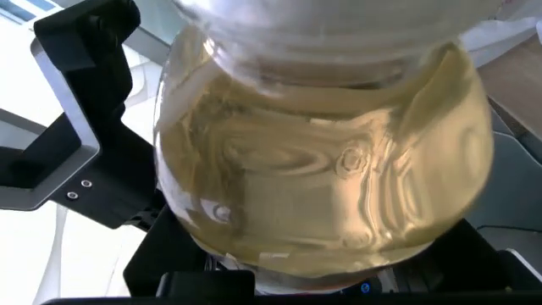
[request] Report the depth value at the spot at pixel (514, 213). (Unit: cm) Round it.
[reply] 98 cm or so.
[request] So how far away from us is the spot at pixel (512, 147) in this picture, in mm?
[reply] The spot at pixel (512, 147) sits about 1077 mm away.
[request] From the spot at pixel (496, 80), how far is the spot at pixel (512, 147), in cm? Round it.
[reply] Somewhere around 78 cm.
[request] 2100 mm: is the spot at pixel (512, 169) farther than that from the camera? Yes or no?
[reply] No
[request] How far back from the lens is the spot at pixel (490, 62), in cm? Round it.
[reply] It's 54 cm away.
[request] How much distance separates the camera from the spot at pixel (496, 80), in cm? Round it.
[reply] 51 cm from the camera.
